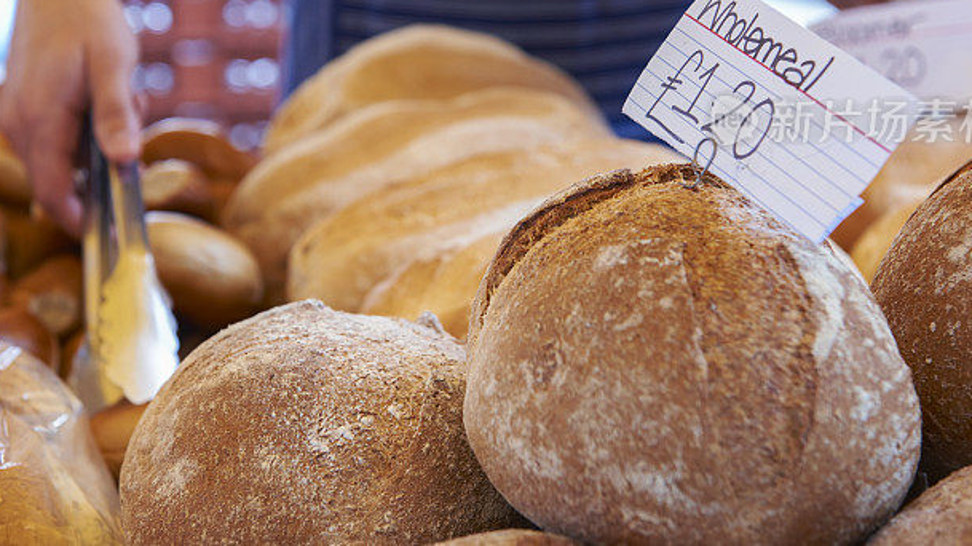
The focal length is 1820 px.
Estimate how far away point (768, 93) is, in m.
0.750
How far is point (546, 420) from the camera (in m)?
0.708
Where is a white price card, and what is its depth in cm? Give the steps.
Position in the image: (771, 109)
Endpoints: (663, 45), (877, 170)
Size in the image = sqrt((877 - 663)^2 + (170 - 45)^2) = 248 px
Actual size ≈ 10.2 cm
Distance from the camera = focal length * actual size / size in the image = 1820 * 10.2 / 248 = 74.9 cm
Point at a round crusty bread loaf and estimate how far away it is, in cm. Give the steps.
Position in the image: (685, 372)
Endpoints: (478, 302), (915, 452)
Size in the image = sqrt((915 - 478)^2 + (452 - 302)^2) = 462 px
Actual size ≈ 17.9 cm
Distance from the camera = focal length * actual size / size in the image = 1820 * 17.9 / 462 = 70.5 cm
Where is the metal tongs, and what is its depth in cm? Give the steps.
Position in the image: (122, 294)
Endpoints: (90, 131), (134, 403)
Size in the image = sqrt((134 - 90)^2 + (403 - 131)^2) = 276 px
Actual size ≈ 17.0 cm
Distance from the camera = focal length * actual size / size in the image = 1820 * 17.0 / 276 = 112.1 cm
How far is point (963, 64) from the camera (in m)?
1.170
